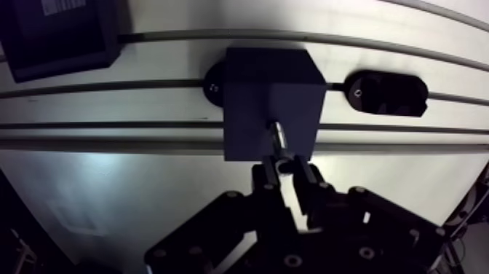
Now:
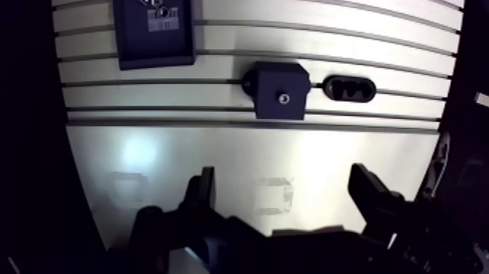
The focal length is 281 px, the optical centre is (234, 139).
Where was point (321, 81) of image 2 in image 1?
[342, 80]
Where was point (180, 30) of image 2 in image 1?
[86, 7]
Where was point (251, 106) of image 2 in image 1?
[220, 119]
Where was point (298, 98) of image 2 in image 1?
[301, 126]
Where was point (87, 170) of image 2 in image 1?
[27, 194]
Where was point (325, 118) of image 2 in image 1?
[344, 135]
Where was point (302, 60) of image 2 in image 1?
[310, 43]
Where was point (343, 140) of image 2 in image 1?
[367, 165]
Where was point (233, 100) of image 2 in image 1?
[192, 112]
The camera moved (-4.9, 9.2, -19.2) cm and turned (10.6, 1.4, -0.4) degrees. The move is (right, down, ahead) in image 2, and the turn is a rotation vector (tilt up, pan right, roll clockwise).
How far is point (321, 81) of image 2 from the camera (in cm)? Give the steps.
Match in image 1: (342, 80)
Lens distortion: too large to triangulate
Estimated depth: about 46.3 cm
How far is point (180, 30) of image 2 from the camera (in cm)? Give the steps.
Match in image 1: (86, 7)
Lens distortion: too large to triangulate
Estimated depth: about 41.4 cm
